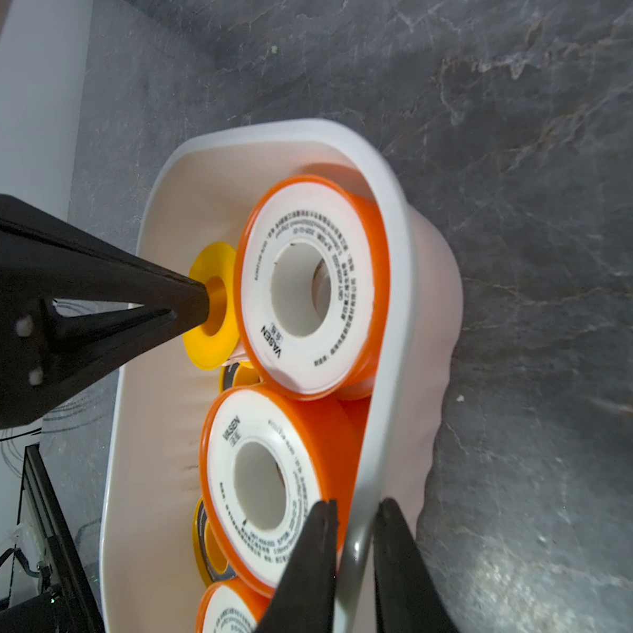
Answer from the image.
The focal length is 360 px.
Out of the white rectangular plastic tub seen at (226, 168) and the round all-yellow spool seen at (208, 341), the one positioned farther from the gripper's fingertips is the white rectangular plastic tub.
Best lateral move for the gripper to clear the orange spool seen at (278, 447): right.
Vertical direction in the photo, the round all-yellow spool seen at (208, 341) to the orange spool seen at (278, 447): down.
